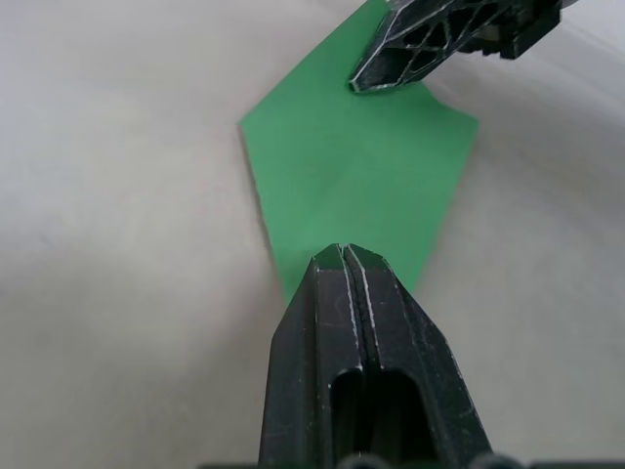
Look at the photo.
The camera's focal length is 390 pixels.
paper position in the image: 355,187
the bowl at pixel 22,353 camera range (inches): not in frame
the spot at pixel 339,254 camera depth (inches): 3.5
